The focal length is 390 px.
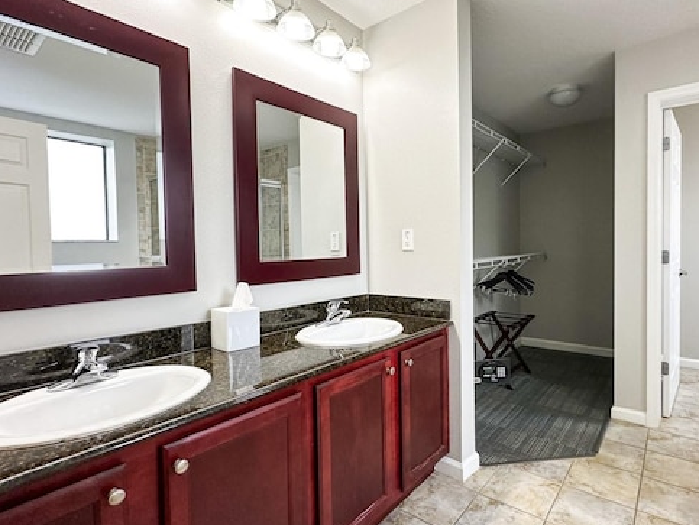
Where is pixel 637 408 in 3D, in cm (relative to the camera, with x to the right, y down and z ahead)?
(192, 97, 239)

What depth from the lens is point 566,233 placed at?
4007mm

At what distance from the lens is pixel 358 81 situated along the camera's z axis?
7.37 feet

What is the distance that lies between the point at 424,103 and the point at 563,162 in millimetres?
2815

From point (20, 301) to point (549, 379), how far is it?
3482mm

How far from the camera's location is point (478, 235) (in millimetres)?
3564

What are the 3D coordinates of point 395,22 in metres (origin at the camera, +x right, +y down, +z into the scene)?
(0.27, -1.33, 2.10)

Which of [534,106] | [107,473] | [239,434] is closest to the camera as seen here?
[107,473]

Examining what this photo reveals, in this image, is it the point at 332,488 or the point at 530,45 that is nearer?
the point at 332,488

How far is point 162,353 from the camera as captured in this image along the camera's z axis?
1.48 m

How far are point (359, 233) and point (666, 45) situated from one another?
2.24m

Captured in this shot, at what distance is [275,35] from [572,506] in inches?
101

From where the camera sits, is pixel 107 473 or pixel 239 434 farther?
pixel 239 434

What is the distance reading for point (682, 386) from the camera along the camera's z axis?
290cm

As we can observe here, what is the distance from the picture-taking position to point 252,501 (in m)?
1.15

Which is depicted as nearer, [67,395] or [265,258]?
[67,395]

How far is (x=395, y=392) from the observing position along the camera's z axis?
165cm

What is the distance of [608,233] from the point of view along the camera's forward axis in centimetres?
372

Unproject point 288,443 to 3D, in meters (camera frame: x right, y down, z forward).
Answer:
(-0.18, 0.56, 1.24)

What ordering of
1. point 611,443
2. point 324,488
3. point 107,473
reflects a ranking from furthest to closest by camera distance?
point 611,443 → point 324,488 → point 107,473

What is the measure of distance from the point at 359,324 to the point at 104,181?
3.98 feet

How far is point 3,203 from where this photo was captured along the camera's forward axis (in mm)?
1213

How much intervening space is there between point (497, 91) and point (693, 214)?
6.86 feet
